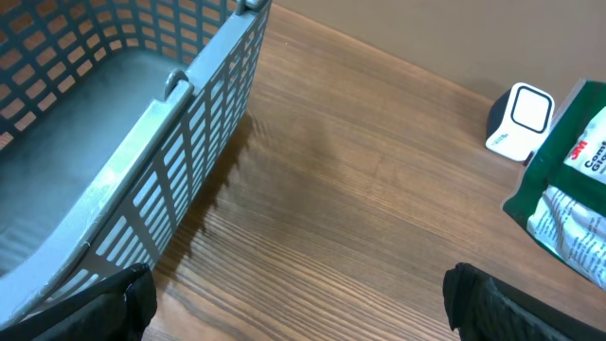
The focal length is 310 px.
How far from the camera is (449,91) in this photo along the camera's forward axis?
675mm

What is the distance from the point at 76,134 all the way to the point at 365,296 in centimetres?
46.0

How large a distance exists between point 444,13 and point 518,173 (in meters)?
0.344

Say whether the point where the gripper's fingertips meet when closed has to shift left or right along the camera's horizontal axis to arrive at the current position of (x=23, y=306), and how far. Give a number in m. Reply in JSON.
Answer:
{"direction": "left", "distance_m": 0.124}

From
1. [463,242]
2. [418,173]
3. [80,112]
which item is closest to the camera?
[80,112]

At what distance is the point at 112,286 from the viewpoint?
7.6 centimetres

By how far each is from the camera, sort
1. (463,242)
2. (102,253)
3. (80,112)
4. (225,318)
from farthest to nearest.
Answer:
(463,242) > (80,112) > (225,318) > (102,253)

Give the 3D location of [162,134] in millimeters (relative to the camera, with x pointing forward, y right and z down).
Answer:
(192, -89, -23)

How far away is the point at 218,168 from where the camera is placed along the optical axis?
18.30 inches

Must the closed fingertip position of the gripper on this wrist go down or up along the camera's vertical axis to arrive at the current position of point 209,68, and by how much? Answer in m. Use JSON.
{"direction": "up", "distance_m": 0.112}

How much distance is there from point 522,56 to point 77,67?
78.3 cm

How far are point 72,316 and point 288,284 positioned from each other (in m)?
0.362

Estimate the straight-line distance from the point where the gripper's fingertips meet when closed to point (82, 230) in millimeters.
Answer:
128

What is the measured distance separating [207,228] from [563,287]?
22.23 inches

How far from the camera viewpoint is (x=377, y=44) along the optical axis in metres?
0.689

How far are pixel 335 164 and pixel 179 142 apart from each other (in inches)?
12.35

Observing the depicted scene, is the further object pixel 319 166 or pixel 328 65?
pixel 328 65

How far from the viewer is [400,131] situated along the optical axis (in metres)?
0.583

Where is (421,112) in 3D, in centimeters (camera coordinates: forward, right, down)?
(62.2, 23.8, -11.9)

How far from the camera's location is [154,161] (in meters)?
0.204

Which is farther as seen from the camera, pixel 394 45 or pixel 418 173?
pixel 394 45

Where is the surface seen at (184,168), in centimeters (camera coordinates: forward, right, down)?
(28.7, -11.2, -0.3)

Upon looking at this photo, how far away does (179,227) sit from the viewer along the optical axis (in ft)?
1.345

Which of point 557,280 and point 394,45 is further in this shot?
point 394,45

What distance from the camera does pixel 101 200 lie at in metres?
0.164

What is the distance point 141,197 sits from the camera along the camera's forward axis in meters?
0.217

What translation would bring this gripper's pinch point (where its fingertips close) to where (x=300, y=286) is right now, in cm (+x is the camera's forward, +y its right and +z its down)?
(31.1, -0.4, 11.9)
